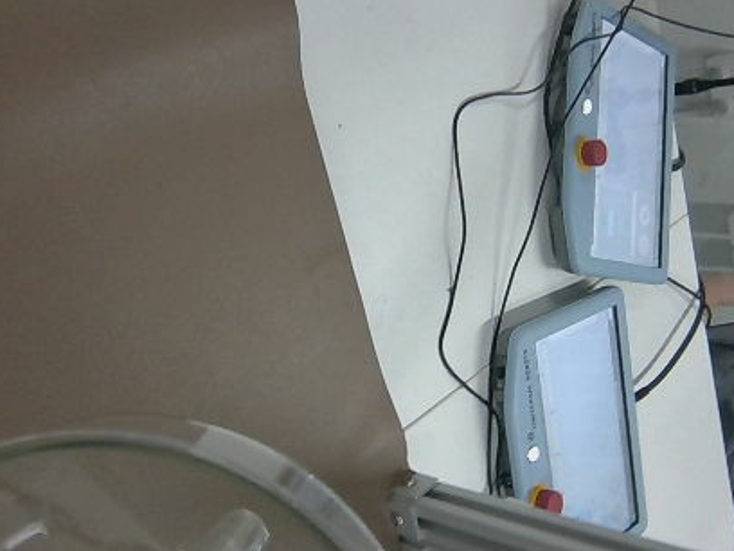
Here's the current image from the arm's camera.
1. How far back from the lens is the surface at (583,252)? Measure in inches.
33.9
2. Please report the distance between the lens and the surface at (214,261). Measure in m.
0.456
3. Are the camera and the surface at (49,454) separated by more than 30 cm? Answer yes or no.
no
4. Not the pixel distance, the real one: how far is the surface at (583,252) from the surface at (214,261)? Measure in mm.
507
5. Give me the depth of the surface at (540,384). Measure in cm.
82.3
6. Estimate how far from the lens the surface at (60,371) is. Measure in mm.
397
